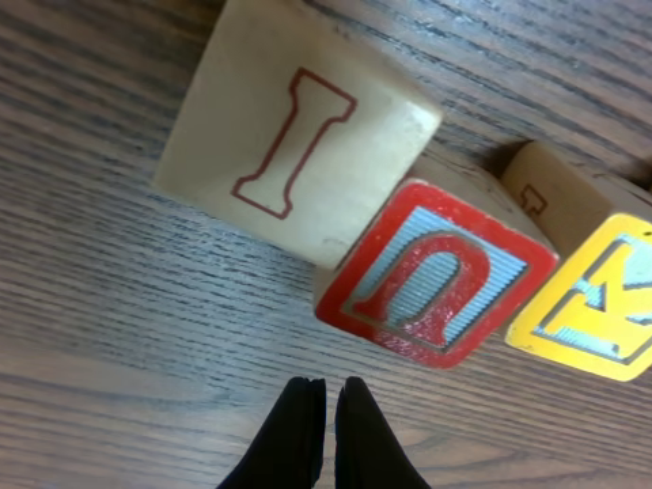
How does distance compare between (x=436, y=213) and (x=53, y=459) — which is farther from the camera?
(x=53, y=459)

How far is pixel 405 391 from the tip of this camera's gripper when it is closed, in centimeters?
4.5

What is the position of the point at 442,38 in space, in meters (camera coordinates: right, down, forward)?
(0.021, -0.037, 0.079)

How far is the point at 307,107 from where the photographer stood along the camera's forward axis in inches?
2.16

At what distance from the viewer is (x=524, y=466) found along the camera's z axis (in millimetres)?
153

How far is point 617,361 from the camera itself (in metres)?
0.08

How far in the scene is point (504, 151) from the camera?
0.09 meters

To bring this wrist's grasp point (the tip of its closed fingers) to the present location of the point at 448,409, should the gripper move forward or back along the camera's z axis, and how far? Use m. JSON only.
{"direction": "forward", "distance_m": 0.040}

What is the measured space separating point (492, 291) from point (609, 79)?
0.05 m

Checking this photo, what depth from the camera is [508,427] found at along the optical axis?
0.14 meters

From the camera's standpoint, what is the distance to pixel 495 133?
3.48 inches

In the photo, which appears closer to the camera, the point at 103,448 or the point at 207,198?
the point at 207,198

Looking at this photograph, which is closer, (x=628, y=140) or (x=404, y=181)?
(x=404, y=181)

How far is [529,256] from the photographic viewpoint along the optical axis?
0.07 m

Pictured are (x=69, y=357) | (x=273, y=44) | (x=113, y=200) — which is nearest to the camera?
(x=273, y=44)

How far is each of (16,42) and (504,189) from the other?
0.09 meters

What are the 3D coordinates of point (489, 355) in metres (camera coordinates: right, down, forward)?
(0.045, 0.031, 0.122)

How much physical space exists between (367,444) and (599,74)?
3.08 inches

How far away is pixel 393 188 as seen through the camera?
61 mm

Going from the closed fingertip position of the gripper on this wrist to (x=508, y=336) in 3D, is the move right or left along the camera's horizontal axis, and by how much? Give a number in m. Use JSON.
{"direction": "right", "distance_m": 0.034}

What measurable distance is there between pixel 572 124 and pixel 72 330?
0.13 meters

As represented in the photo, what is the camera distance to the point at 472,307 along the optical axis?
7.3 cm

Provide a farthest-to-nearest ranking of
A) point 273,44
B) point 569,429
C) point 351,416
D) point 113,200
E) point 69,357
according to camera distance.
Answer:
point 569,429, point 69,357, point 113,200, point 351,416, point 273,44

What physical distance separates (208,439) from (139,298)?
59 millimetres

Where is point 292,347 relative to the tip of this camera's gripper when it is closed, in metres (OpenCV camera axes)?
(-0.006, -0.006, 0.024)

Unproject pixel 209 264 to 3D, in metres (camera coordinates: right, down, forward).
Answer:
(-0.027, 0.005, 0.104)

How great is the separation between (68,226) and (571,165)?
0.10 metres
